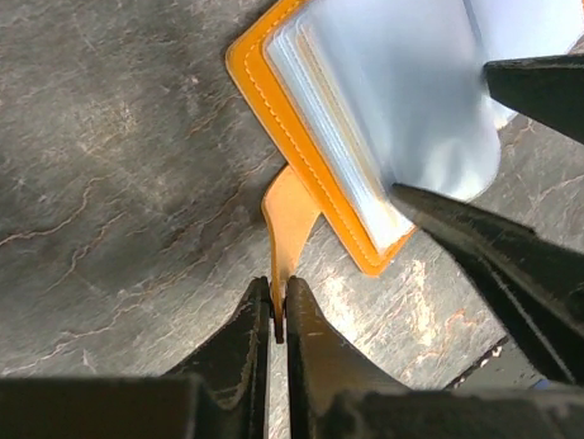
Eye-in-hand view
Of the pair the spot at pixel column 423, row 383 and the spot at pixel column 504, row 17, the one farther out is the spot at pixel column 423, row 383.
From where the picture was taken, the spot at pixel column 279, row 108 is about 5.8 inches away.
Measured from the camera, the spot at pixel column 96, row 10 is 4.5 inches away.
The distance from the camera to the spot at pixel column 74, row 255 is 4.9 inches.
